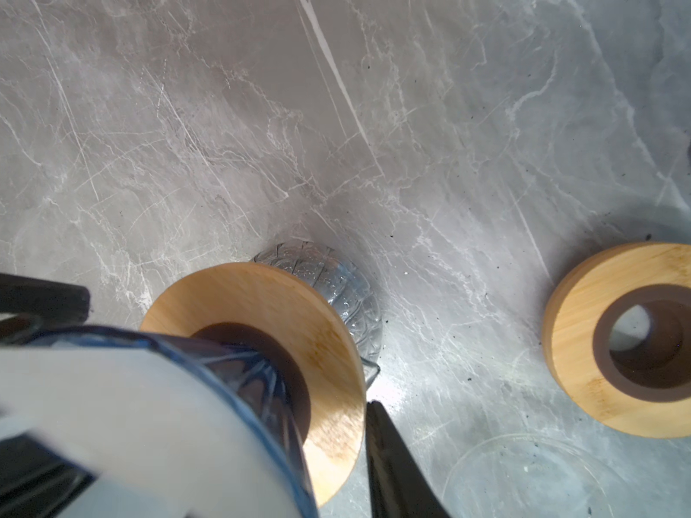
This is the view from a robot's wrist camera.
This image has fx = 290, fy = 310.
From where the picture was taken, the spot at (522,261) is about 0.20 m away.
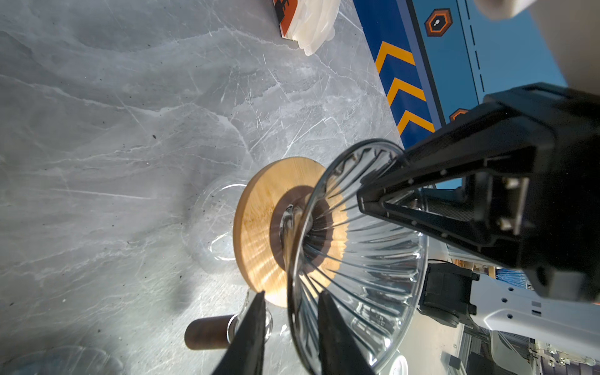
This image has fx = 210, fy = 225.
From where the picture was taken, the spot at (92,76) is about 0.18 m away.
